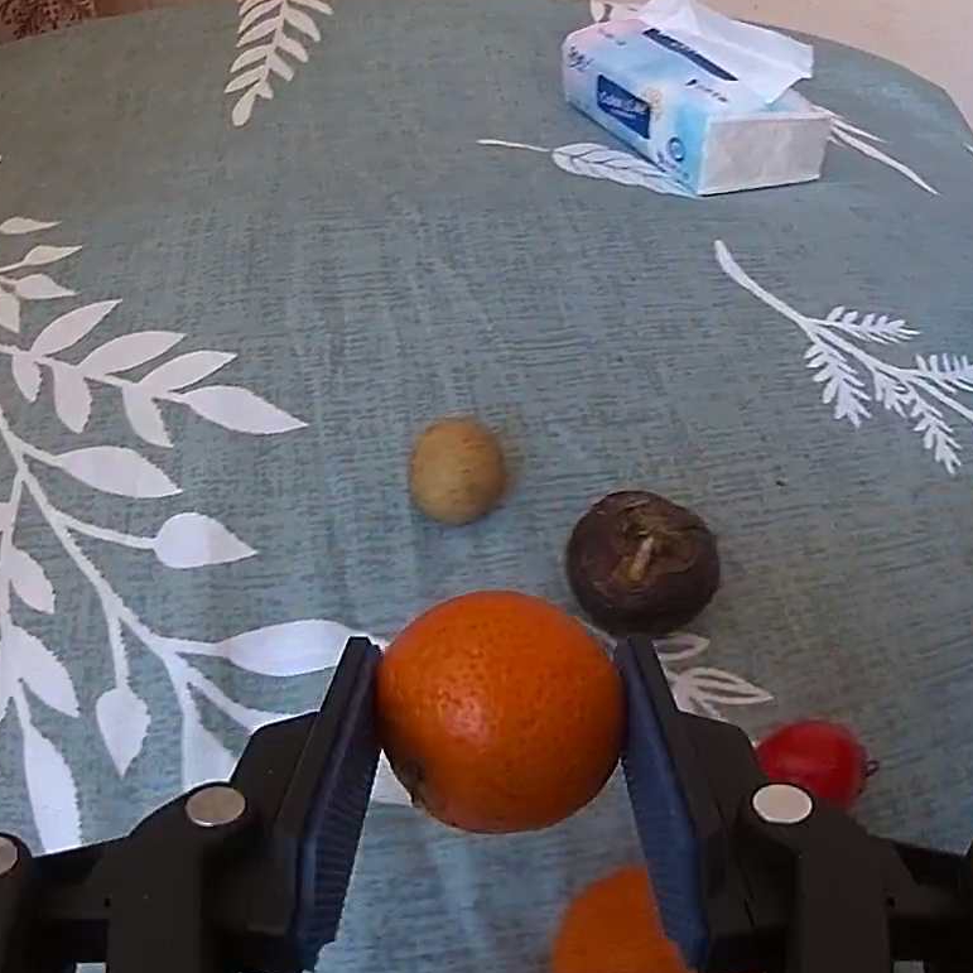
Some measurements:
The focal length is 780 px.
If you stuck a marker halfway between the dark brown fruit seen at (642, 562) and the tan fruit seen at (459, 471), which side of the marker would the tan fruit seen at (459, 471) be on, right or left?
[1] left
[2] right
[1]

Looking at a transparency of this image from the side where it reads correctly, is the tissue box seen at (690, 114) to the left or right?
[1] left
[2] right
[2]

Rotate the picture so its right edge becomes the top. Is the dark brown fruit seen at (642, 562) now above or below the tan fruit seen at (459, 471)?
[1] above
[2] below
[1]

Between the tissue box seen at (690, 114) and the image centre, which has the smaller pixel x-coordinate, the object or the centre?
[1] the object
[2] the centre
[2]

